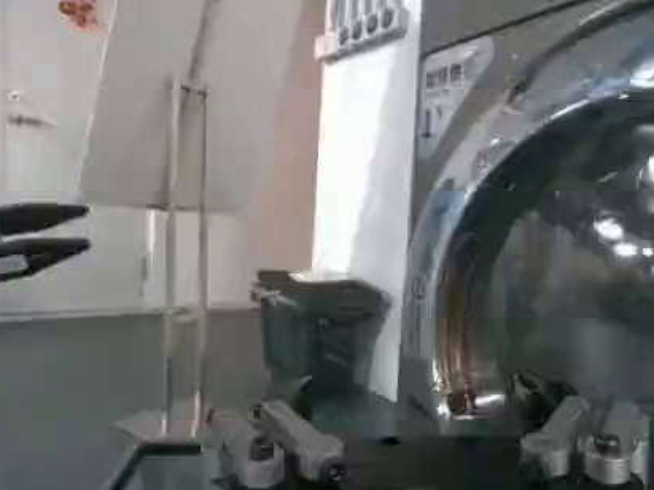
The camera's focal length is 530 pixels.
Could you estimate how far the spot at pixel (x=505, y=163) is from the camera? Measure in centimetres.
~52.0 centimetres.

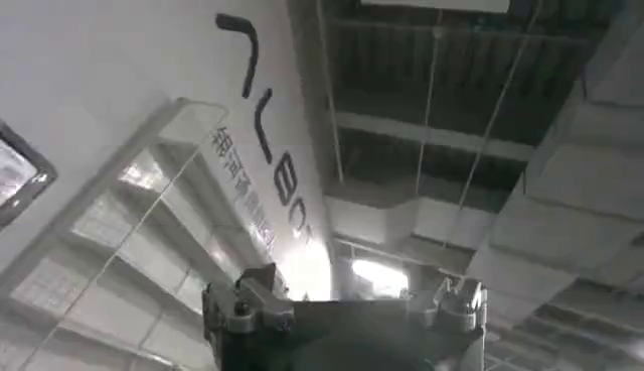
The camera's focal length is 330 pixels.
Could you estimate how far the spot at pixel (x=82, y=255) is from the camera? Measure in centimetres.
~169.0 centimetres.

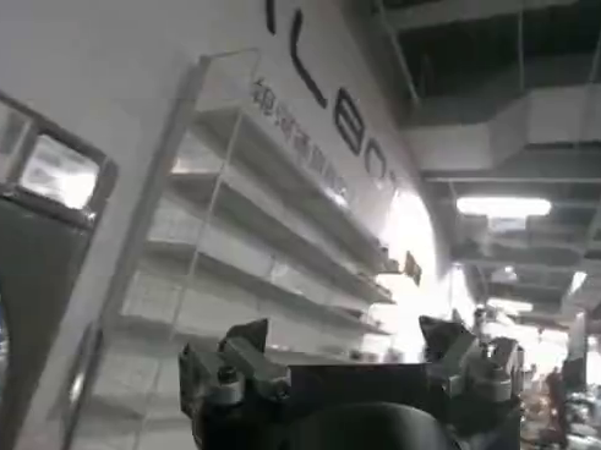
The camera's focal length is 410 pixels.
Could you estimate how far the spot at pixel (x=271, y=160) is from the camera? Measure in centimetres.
~256.4 centimetres.

